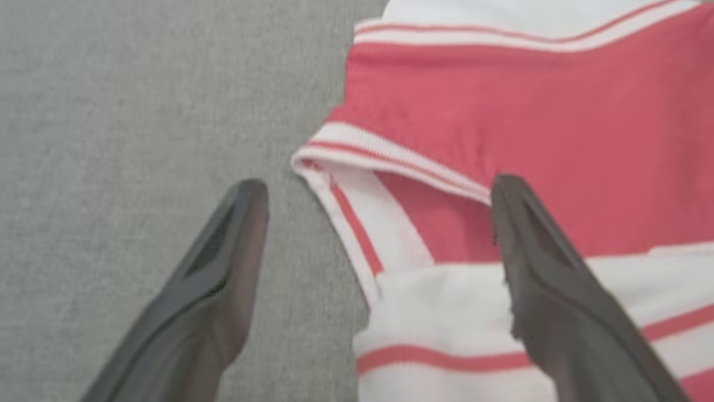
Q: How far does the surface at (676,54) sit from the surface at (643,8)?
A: 3.2 cm
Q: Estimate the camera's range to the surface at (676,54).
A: 22.7 cm
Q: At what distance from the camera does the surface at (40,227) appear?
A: 17.4 cm
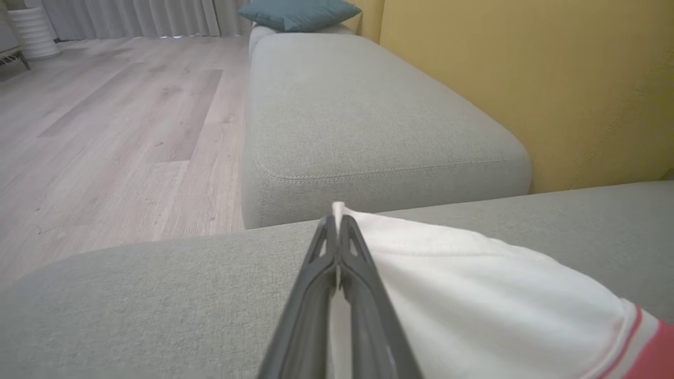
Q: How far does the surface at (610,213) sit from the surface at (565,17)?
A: 39.7 cm
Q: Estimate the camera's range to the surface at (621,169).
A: 45.3 cm
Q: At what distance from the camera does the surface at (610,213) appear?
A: 31.1 cm
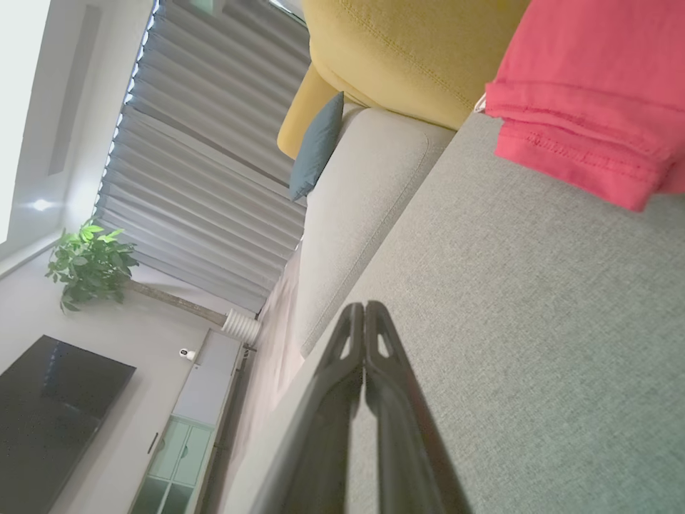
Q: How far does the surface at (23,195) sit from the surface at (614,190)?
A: 426.4 cm
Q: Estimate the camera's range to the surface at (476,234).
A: 26.2 cm
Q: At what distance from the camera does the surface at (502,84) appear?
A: 21.8 cm
